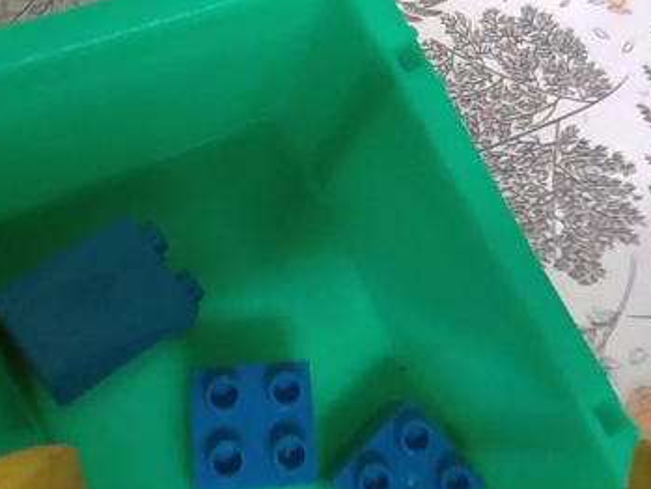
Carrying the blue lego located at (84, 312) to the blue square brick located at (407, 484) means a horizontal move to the right in the frame.
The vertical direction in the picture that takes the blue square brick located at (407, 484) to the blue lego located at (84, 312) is up.
